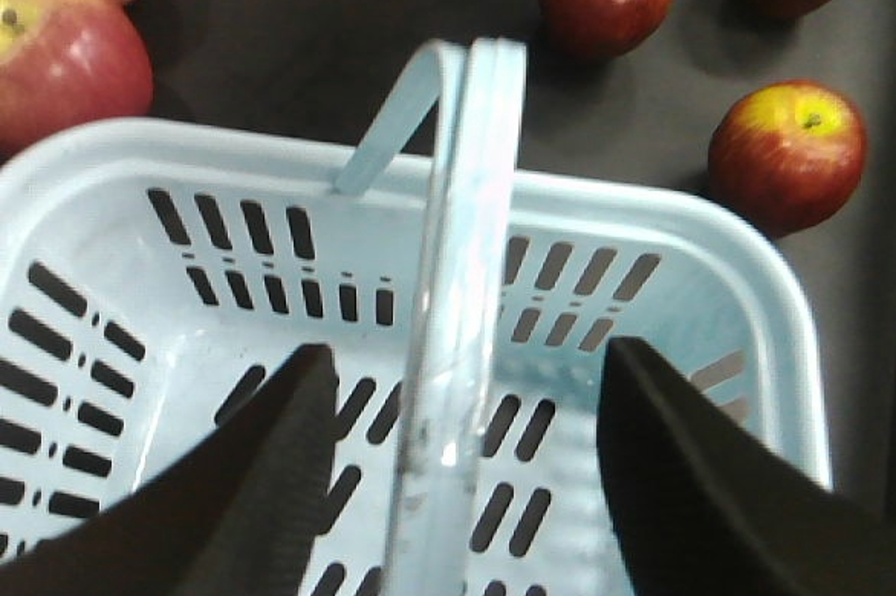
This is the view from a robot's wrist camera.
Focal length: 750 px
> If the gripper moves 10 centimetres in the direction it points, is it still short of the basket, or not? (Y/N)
Y.
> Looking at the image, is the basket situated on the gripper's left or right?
Left.
